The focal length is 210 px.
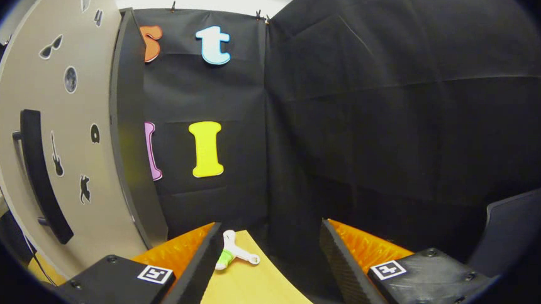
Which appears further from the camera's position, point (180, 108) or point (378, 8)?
point (180, 108)

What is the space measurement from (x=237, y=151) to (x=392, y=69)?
0.83 m

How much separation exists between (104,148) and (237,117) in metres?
0.77

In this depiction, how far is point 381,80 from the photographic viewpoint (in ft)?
1.64

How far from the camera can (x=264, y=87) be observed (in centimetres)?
111.3

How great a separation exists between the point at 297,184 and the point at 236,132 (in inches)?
17.15

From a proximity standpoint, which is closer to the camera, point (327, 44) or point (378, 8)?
point (378, 8)

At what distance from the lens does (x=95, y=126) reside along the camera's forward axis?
10.88 inches

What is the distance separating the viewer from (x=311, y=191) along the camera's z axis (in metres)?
0.90

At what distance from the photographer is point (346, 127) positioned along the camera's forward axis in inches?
25.89

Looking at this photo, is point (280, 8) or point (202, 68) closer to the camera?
point (202, 68)

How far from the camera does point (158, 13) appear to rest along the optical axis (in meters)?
0.70

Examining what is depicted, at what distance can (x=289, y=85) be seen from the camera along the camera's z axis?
922 millimetres

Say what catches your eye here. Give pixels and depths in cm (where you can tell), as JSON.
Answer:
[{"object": "cabinet door", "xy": [52, 110]}, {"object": "small white-and-green gadget", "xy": [235, 252], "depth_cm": 61.5}]

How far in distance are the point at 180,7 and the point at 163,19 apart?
0.14 meters

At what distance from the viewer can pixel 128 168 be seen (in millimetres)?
392

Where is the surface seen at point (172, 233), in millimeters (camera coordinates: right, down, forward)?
(-500, 490, 879)

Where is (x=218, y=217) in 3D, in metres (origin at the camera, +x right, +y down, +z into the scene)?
(-0.276, 0.404, 1.019)
